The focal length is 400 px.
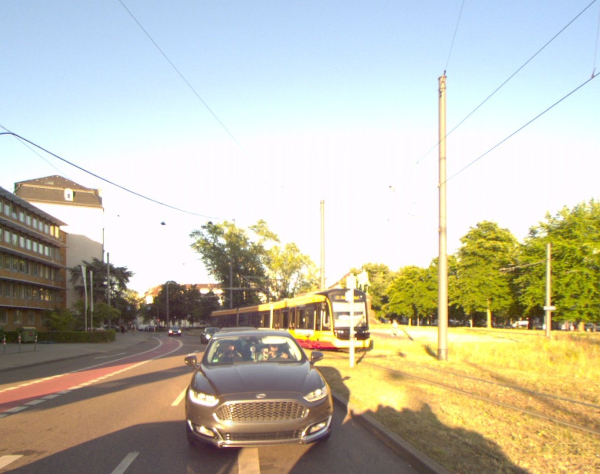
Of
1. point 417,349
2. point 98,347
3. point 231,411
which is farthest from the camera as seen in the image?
point 98,347

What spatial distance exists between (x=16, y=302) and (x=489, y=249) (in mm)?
62021

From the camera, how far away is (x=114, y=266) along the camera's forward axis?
56.4 meters

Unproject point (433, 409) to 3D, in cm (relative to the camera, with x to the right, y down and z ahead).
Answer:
(233, 306, 705)

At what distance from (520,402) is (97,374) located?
13.0 metres

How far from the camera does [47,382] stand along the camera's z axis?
36.6 feet

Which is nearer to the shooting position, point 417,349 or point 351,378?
point 351,378

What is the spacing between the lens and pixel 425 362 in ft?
54.9

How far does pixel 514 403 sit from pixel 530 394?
1.47 metres

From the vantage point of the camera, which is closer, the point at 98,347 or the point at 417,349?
the point at 417,349

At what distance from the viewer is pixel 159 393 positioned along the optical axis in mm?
9201

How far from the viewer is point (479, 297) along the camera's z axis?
62.4 m

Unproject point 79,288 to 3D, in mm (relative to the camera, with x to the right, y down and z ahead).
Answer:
(-33243, 7225, 55923)

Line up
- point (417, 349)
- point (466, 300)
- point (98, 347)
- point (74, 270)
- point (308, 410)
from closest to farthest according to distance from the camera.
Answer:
point (308, 410)
point (417, 349)
point (98, 347)
point (74, 270)
point (466, 300)

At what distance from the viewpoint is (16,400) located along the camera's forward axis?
326 inches

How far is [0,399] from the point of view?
8362mm

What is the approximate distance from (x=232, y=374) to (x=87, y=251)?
63.7m

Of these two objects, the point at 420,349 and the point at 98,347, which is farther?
the point at 98,347

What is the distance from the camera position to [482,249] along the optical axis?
62.2 meters

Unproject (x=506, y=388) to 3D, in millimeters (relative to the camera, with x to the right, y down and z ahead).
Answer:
(5091, 3835, 10309)

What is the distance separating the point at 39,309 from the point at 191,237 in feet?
87.9

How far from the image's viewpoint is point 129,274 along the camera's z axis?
2251 inches

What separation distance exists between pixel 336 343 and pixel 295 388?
53.4ft
